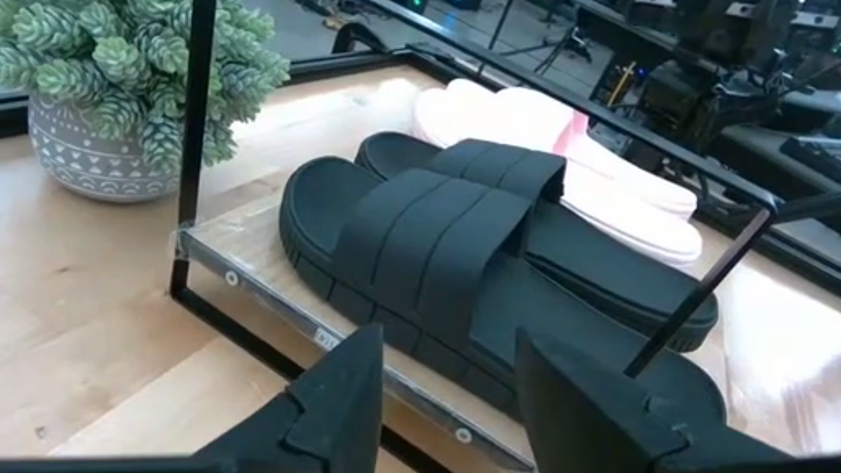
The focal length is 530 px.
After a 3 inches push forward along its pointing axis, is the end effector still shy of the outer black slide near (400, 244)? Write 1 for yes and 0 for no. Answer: 1
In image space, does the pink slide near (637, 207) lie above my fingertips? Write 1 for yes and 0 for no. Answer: 1.
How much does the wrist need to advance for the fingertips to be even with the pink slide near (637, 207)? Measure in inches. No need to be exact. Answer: 12 inches forward.
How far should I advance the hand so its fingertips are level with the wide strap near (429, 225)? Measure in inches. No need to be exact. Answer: Roughly 5 inches.
